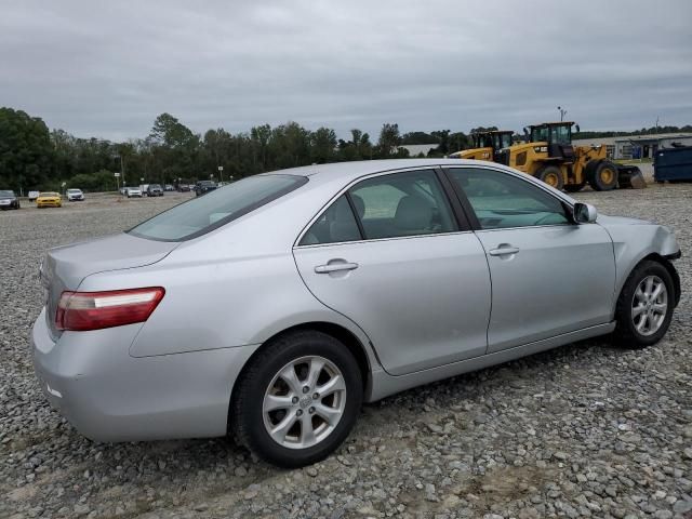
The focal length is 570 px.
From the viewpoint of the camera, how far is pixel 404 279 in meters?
3.07

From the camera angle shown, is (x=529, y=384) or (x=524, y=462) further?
(x=529, y=384)

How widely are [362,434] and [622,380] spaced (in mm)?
1824

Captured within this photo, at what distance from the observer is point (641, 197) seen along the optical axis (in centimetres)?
2056

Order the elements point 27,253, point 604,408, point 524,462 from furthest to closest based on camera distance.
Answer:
point 27,253
point 604,408
point 524,462

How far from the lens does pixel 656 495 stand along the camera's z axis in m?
2.56

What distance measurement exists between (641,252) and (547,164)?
772 inches

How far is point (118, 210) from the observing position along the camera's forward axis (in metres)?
33.0

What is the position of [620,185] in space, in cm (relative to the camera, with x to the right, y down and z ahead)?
(1237, -334, 2592)

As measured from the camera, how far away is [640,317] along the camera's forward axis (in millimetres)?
4266

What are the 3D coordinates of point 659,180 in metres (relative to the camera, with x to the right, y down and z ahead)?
(14.55, -3.69, 26.70)

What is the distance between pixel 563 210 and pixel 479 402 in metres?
1.44

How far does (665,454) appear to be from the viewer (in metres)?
2.88

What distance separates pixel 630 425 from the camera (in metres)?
3.19

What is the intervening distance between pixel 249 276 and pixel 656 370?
2.95 metres

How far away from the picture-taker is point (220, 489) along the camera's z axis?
2781 mm

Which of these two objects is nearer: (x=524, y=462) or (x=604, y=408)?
(x=524, y=462)

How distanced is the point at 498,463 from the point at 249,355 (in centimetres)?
138

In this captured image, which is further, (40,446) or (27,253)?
(27,253)

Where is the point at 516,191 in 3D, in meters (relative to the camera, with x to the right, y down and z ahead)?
(1.15, -0.46, 3.88)

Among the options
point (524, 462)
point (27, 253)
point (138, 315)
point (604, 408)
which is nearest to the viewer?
point (138, 315)

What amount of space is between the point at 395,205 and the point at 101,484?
86.5 inches

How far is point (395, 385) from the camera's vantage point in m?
3.13
